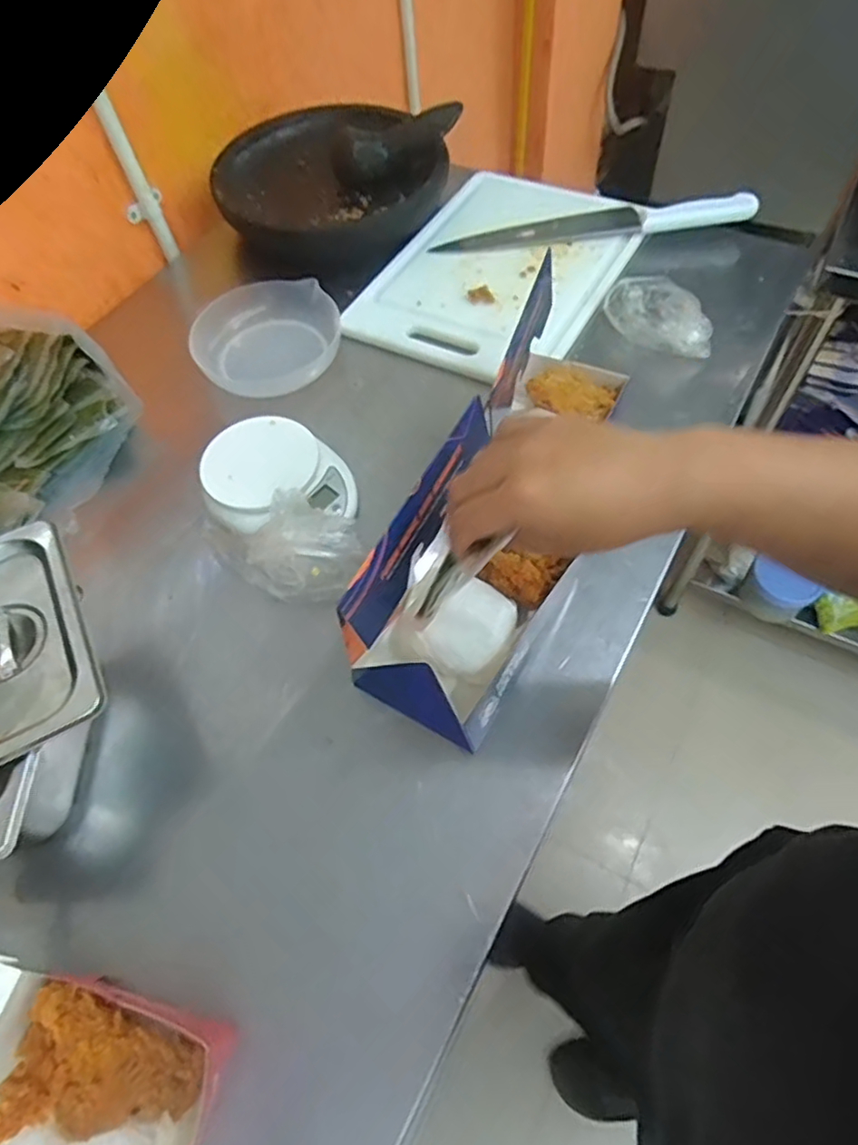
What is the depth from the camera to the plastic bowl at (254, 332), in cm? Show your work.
Edges: (188, 339), (340, 339)
True span parallel to the image plane ≈ 16.5 cm
Span in pixels = 340 - 188 = 152 px
Focal length ≈ 640 px
Depth = focal length * true span / span in pixels = 640 * 16.5 / 152 = 69.5 cm
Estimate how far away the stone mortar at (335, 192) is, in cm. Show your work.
Edges: (209, 186), (446, 186)
True span parallel to the image plane ≈ 30.2 cm
Span in pixels = 446 - 209 = 237 px
Depth = focal length * true span / span in pixels = 640 * 30.2 / 237 = 81.6 cm
